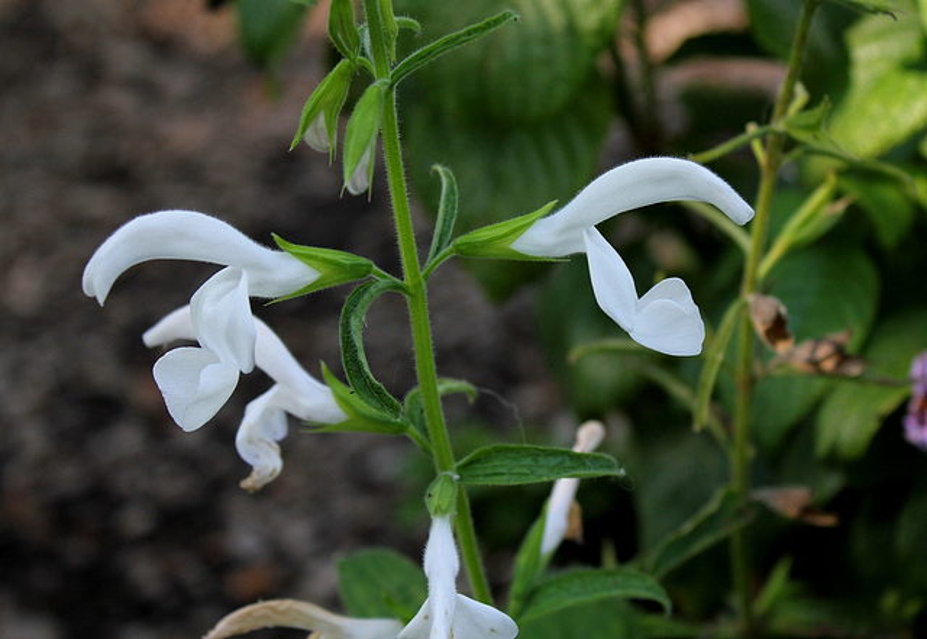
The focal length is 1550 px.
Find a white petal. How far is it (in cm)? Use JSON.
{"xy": [625, 199], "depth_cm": 26.1}
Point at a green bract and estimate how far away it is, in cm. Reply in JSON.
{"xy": [362, 139], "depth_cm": 24.3}
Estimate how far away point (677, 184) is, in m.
0.26
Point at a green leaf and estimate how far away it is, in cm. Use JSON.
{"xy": [532, 465], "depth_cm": 26.5}
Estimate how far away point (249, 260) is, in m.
0.26
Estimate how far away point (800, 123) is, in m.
0.29
